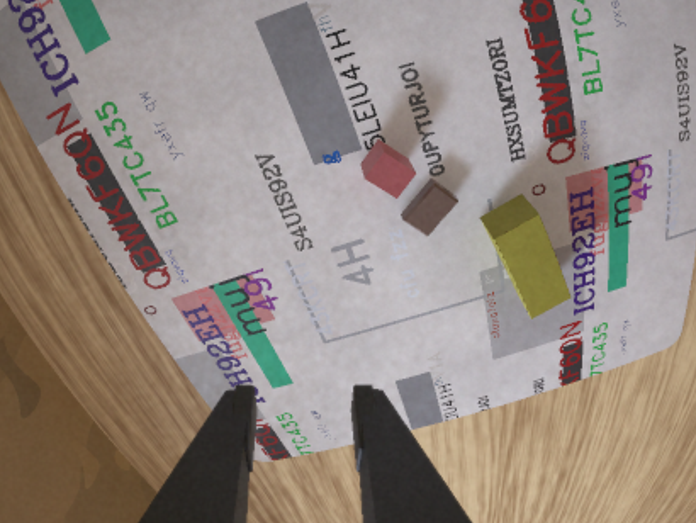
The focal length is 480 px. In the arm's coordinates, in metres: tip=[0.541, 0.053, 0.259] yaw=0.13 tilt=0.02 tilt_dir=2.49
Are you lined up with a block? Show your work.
Block: pixel (387, 168)
Where the gripper would land: (308, 156)
Offset right in the picture ≈ 0.044 m
Offset up in the picture ≈ 0.002 m
Picture right, in the arm's axes = (cos(yaw), sin(yaw)) = (cos(0.13), sin(0.13)) = (0.992, 0.130)
Picture up, in the arm's axes = (-sin(yaw), cos(yaw)) = (-0.130, 0.992)
Move = offset right * picture right + offset up * picture up = 0.044 * (0.992, 0.130) + 0.002 * (-0.130, 0.992) = (0.043, 0.008) m
Target = tip + move = (0.541, 0.053) + (0.043, 0.008) = (0.584, 0.061) m
Length of the move = sqrt(0.043^2 + 0.008^2) = 0.044 m
Lined up (within 0.02 m)? 0.044 >= 0.02, so no
